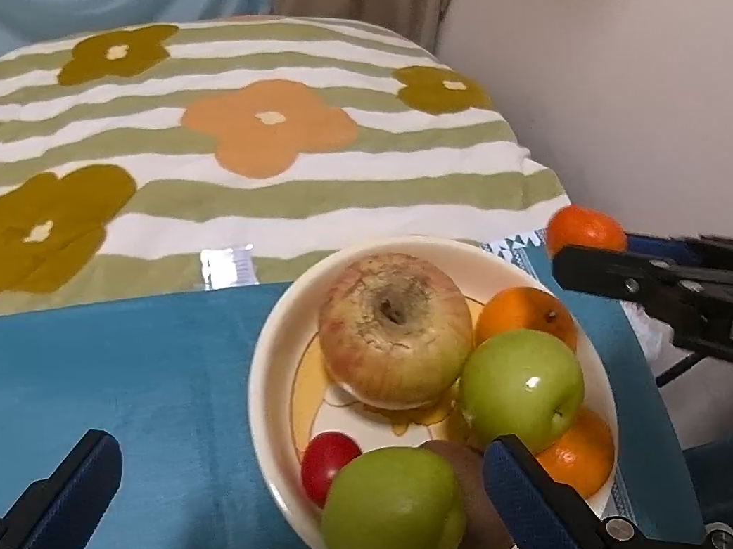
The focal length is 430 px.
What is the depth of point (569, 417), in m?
0.15
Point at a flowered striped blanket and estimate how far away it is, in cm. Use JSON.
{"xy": [166, 114], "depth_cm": 65.7}
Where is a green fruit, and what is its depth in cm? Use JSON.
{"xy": [394, 514], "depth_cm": 12.5}
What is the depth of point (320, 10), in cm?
106.3
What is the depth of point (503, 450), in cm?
9.7
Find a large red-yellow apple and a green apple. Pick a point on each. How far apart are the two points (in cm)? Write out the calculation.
Large red-yellow apple: at (394, 328), depth: about 17.5 cm
Green apple: at (521, 391), depth: about 14.6 cm
Difference across the image: about 5.0 cm
Depth difference = 17.5 - 14.6 = 2.9 cm
Total distance = sqrt(difference across the image^2 + depth difference^2) = sqrt(5.0^2 + 2.9^2) = 5.8 cm
